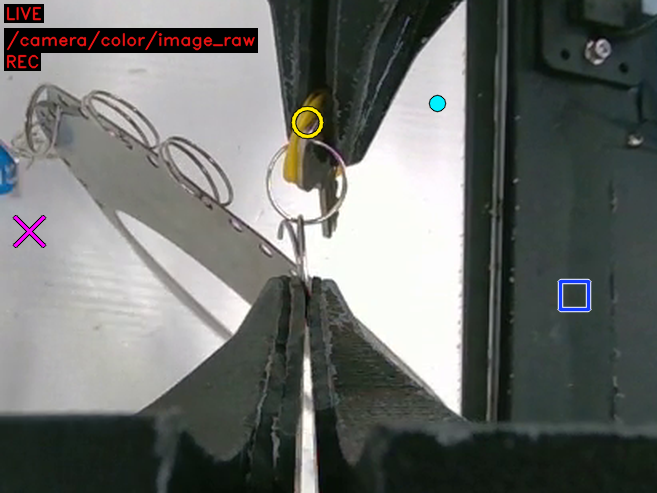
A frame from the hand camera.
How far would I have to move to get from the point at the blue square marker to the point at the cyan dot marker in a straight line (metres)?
around 0.128m

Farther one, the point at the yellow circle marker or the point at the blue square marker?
the point at the blue square marker

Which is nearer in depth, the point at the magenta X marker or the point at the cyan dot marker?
the point at the magenta X marker

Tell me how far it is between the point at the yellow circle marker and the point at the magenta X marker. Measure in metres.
around 0.193m

